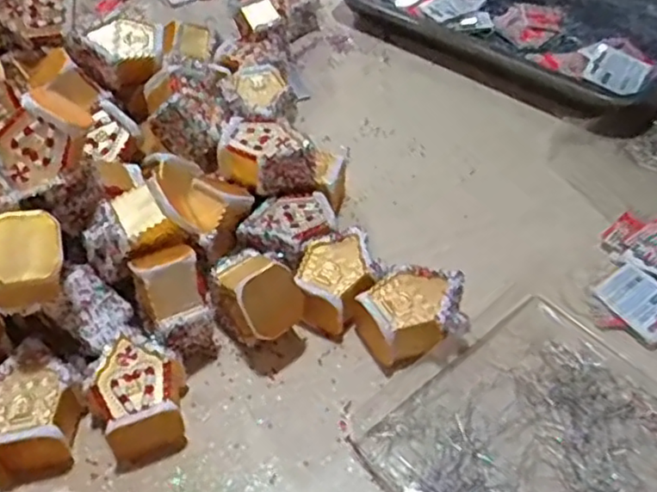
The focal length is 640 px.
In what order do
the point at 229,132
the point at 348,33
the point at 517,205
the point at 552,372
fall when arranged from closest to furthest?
the point at 552,372
the point at 229,132
the point at 517,205
the point at 348,33

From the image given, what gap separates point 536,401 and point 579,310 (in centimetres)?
9.2

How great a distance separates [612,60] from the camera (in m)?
0.704

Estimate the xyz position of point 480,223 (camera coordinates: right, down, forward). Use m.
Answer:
(0.140, -0.022, 0.604)

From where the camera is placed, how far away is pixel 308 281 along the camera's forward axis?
50.2 cm

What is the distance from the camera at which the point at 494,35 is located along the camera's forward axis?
80.4 centimetres

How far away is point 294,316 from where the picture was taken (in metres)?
0.482

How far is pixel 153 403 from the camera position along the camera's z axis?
1.423 ft

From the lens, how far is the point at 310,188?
573 mm

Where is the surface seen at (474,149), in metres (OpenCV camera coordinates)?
(0.150, -0.102, 0.669)

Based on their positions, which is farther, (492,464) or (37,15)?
(37,15)

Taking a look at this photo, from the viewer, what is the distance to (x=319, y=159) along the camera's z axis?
595 millimetres

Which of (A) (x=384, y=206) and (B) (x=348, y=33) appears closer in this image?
(A) (x=384, y=206)

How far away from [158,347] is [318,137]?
1.064 ft

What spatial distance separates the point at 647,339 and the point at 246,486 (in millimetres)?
319

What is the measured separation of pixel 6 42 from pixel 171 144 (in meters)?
0.213

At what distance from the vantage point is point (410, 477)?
1.458 ft

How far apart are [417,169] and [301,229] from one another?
6.77 inches

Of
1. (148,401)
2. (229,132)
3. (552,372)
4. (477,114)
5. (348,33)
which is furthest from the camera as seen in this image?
(348,33)

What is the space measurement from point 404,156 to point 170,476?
0.382 m

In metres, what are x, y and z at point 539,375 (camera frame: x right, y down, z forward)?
(0.156, 0.095, 0.498)

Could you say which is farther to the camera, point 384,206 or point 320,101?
point 320,101

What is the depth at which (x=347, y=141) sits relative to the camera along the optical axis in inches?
27.12
